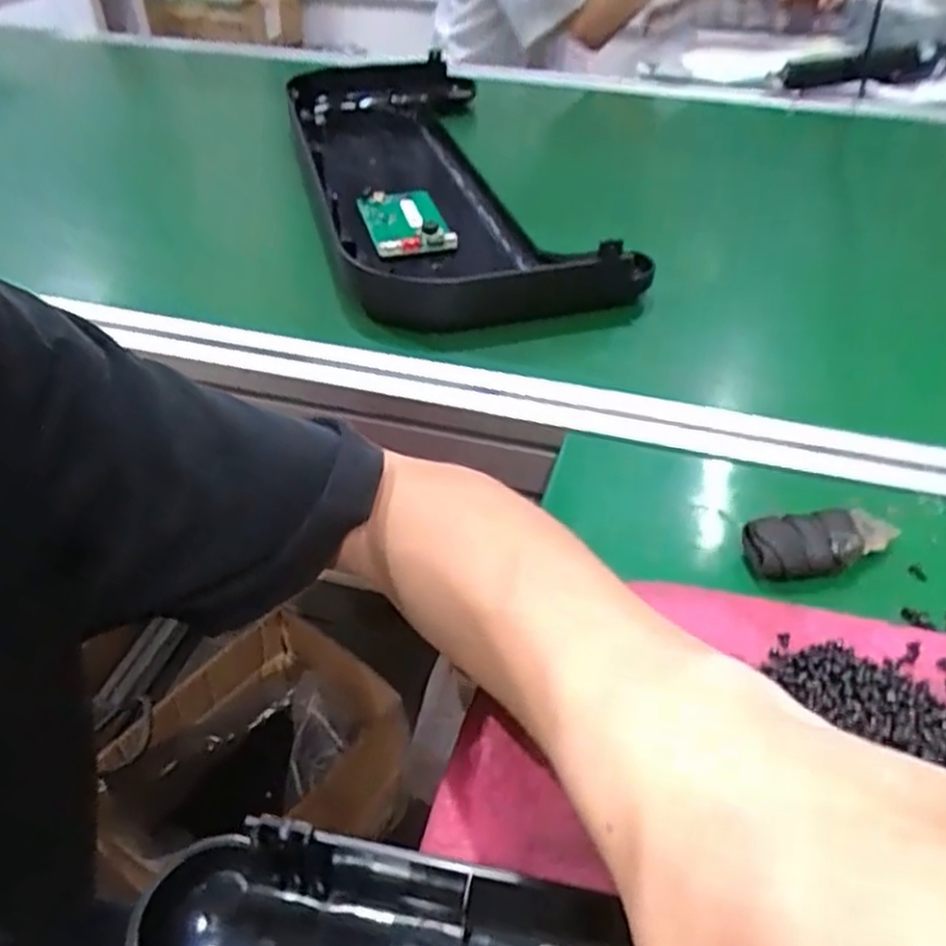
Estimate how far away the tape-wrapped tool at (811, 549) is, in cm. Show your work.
Edges: (742, 553), (899, 533)
True size across the line of sight ≈ 7.3 cm
Size in the image = √((899 − 742)² + (553 − 533)²) = 158 px
Focal length ≈ 770 px
Distance = focal length × true size / size in the image = 770 × 7.3 / 158 = 35.6 cm
